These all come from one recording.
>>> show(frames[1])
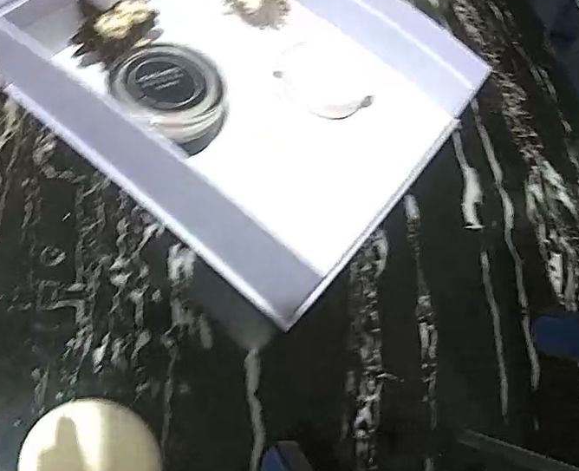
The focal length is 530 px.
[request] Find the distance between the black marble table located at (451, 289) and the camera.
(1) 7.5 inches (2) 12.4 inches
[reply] 2
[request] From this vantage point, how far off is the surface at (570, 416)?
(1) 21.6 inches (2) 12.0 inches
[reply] 2
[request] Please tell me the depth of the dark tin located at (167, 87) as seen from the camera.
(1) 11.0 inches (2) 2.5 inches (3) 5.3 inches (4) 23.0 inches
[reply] 1
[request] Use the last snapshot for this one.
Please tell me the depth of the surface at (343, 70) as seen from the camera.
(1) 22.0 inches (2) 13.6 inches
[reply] 2
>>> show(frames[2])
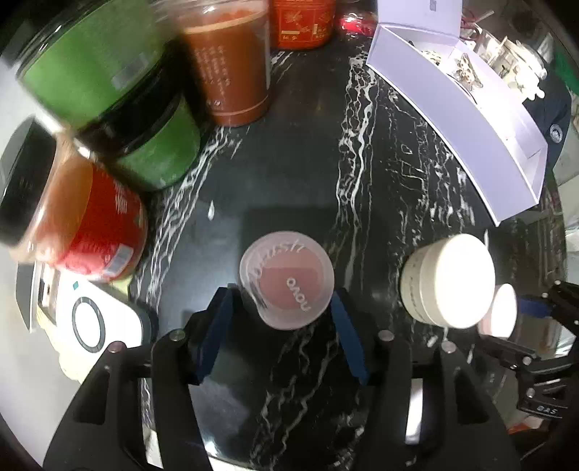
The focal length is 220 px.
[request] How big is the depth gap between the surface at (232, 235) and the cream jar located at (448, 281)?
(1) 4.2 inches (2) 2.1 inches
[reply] 2
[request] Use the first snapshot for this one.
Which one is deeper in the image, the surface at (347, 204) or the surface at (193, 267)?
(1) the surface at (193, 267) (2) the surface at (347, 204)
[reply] 2
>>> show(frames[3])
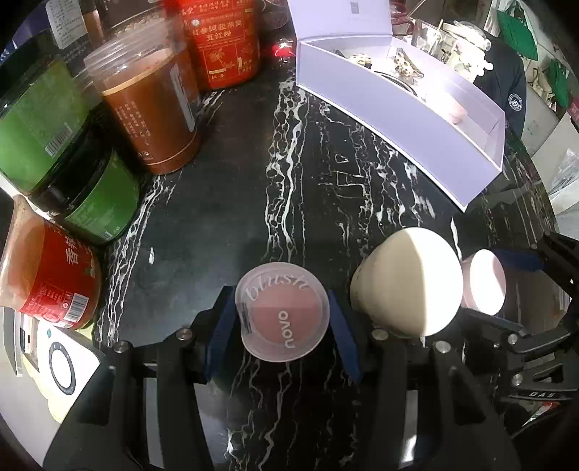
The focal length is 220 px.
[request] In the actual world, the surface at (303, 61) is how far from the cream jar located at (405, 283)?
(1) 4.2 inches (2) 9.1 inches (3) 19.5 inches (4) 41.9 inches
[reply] 2
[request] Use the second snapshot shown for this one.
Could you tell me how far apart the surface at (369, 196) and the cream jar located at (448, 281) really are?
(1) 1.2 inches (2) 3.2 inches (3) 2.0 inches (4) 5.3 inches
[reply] 2
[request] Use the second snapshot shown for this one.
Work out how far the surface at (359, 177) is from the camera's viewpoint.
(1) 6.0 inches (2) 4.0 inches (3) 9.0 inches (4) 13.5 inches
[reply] 1
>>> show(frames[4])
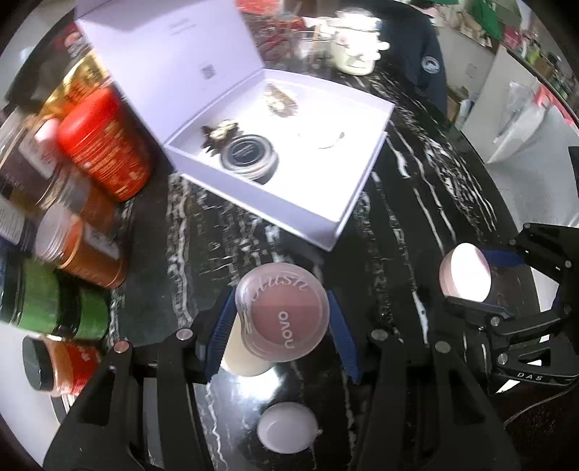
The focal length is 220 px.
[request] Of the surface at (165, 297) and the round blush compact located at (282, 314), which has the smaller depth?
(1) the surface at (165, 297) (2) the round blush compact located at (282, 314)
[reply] 2
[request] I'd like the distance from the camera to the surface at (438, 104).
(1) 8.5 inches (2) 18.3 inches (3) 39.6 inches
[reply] 2
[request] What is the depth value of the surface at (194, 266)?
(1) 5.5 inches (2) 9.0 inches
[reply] 2
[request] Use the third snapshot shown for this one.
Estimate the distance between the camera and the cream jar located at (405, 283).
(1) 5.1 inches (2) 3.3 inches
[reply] 2
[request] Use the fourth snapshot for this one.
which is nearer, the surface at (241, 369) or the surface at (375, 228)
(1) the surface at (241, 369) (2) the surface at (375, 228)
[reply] 1
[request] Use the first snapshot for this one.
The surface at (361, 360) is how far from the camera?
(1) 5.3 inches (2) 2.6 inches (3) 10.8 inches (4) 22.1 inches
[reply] 3
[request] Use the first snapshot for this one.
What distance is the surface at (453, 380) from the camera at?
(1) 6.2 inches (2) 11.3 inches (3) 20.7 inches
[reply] 2
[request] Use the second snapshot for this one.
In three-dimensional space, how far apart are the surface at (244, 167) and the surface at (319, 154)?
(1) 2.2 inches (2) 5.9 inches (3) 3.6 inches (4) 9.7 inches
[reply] 1
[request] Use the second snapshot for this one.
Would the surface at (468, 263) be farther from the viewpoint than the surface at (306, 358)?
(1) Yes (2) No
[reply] 2
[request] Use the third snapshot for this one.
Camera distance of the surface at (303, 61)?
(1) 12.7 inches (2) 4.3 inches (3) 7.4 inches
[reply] 3
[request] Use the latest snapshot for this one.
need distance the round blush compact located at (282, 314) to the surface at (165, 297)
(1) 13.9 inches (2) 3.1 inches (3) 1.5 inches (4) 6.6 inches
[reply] 4
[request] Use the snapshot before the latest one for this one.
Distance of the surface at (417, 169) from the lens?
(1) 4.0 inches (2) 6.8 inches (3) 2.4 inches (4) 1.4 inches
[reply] 2
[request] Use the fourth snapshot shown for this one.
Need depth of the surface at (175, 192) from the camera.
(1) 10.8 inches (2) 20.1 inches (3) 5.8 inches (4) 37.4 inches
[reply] 1
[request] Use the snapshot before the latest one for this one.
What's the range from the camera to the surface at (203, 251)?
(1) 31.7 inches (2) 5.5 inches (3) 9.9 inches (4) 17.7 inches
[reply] 2
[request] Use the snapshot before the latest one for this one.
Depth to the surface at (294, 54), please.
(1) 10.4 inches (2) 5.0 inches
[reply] 1
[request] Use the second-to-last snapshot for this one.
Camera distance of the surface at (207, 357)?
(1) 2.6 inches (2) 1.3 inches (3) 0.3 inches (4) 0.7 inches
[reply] 1
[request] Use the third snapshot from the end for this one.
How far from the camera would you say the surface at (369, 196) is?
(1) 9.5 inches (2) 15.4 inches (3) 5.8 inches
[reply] 3
